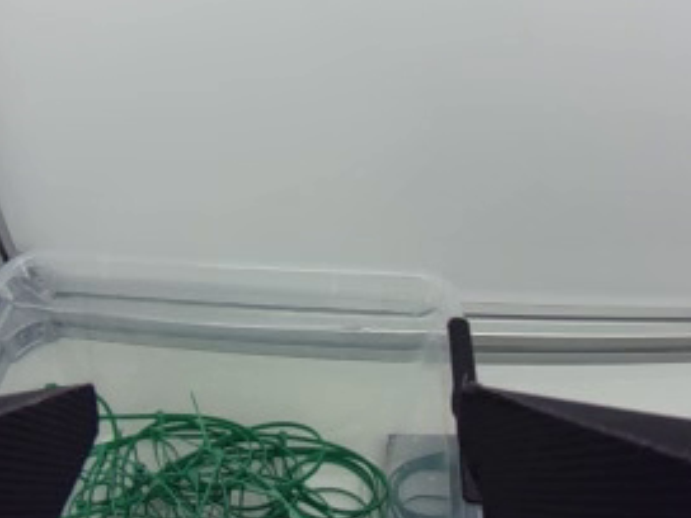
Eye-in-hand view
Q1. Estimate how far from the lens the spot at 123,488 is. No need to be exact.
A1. 38 centimeters.

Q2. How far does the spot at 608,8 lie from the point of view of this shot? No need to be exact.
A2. 34 centimeters.

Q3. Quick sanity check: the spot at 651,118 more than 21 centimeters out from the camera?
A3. Yes.

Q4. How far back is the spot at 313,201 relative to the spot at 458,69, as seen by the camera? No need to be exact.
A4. 8 centimeters.

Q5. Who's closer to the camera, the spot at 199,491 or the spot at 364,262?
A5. The spot at 199,491.

